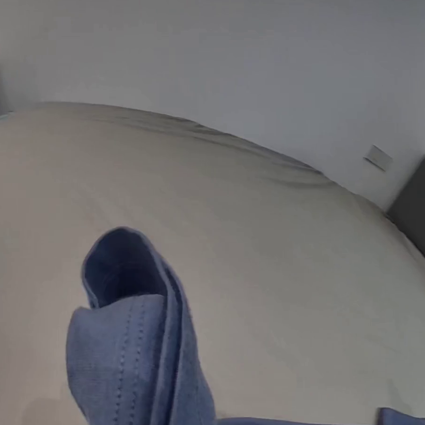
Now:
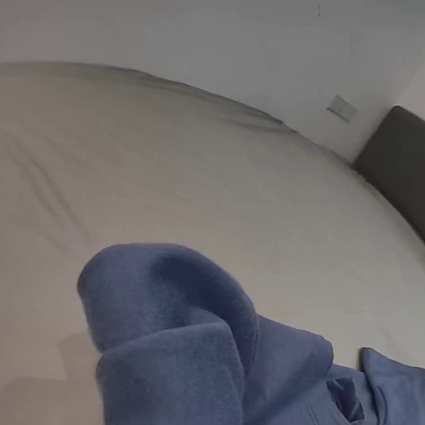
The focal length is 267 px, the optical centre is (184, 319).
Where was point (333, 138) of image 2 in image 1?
[368, 187]
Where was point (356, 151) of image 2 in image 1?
[390, 200]
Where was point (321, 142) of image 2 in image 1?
[358, 191]
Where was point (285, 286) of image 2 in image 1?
[307, 352]
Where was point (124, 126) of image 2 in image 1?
[180, 193]
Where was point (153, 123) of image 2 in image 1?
[205, 189]
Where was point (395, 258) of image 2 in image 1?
[416, 316]
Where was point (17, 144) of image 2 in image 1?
[90, 208]
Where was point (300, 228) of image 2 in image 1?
[327, 296]
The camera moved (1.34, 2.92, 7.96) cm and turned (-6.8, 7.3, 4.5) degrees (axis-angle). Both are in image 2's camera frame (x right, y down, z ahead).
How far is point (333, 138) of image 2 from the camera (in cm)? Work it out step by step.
In image 1: (368, 187)
Lens distortion: too large to triangulate
Depth by eye ≈ 109.6 cm
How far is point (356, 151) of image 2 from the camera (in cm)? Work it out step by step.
In image 1: (390, 200)
Lens distortion: too large to triangulate
Depth by eye ≈ 114.6 cm
